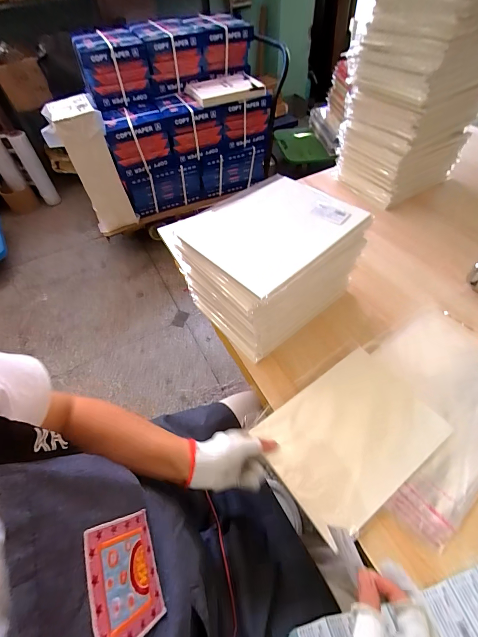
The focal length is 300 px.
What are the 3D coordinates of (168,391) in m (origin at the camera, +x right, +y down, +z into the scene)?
(-0.325, 0.341, 1.392)

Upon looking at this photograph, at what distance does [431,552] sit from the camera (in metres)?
0.383

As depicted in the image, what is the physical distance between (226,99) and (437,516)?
1840 mm

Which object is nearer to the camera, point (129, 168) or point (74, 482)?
point (74, 482)

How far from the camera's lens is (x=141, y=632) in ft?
0.744

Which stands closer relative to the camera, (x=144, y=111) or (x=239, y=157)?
(x=144, y=111)

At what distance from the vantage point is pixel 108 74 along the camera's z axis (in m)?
1.491

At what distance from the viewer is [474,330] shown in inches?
22.84

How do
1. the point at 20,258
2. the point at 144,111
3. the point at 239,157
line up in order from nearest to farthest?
the point at 144,111, the point at 239,157, the point at 20,258

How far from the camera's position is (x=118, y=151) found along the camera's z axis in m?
1.523

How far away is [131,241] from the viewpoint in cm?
197.6

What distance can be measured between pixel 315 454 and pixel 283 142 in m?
2.471

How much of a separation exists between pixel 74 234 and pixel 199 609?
220.3 cm

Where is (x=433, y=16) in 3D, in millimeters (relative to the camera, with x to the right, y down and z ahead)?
(341, -528, 525)

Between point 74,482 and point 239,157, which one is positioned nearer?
point 74,482

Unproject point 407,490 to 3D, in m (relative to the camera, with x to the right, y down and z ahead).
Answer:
(0.238, 0.243, 0.425)

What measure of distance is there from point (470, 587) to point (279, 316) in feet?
1.342

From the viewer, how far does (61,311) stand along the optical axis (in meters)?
1.899

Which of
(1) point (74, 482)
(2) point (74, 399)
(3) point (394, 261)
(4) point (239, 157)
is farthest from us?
(4) point (239, 157)

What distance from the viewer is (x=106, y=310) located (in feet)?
5.749

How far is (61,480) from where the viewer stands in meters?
0.226

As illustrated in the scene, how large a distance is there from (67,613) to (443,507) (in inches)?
17.74

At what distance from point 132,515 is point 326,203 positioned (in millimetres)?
507
